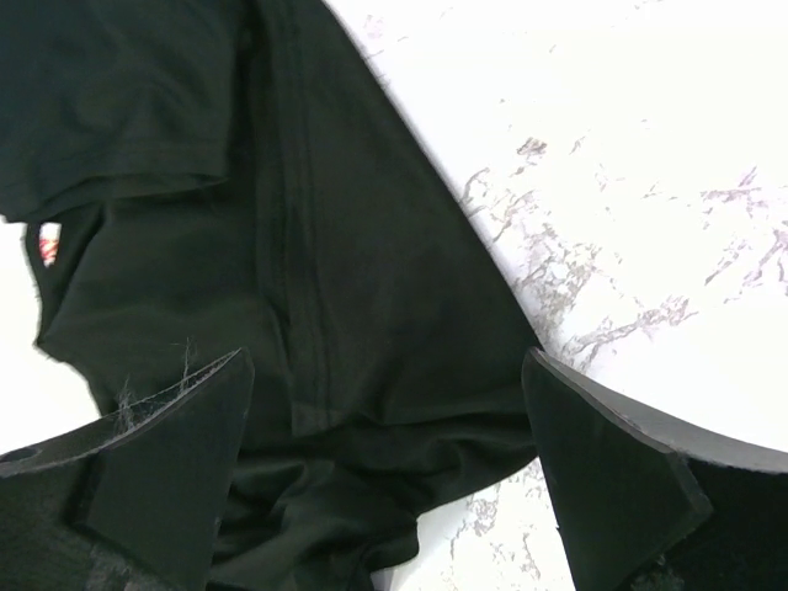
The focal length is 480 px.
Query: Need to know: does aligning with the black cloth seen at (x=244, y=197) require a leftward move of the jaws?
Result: Yes.
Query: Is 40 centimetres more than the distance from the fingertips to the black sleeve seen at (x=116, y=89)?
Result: Yes.
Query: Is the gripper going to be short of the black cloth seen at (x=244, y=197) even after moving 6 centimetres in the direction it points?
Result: Yes.
